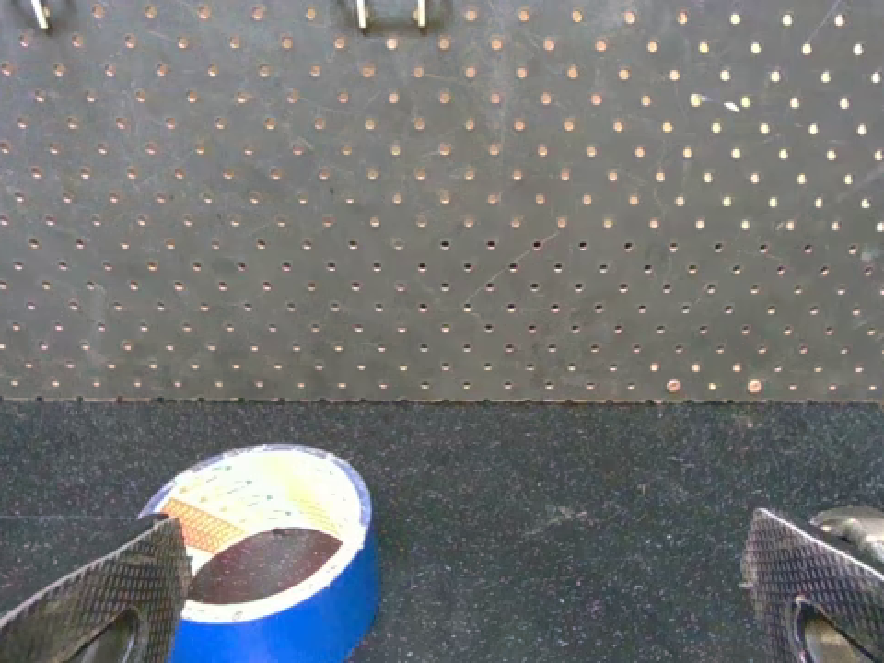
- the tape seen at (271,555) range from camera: 282 mm
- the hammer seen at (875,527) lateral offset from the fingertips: 186 mm to the right
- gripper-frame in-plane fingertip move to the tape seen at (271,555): 94 mm to the left, then 150 mm down
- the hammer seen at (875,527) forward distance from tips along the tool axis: 132 mm
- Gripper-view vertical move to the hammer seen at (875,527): Down
